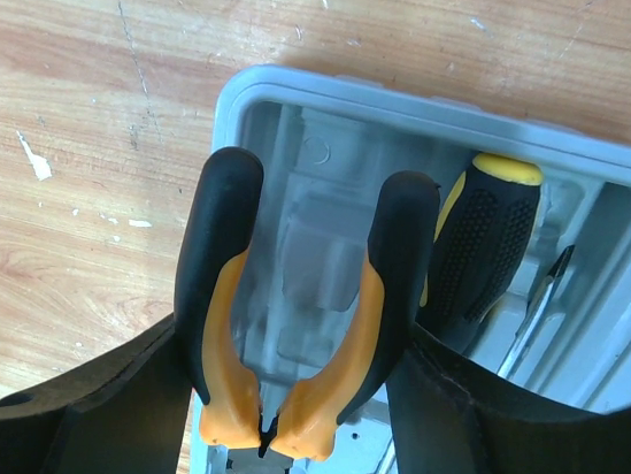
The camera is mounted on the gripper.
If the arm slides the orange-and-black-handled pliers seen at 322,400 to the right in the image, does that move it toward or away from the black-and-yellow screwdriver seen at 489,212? toward
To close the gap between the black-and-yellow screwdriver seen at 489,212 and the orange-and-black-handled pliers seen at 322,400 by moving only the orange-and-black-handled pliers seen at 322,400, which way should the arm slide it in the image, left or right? right
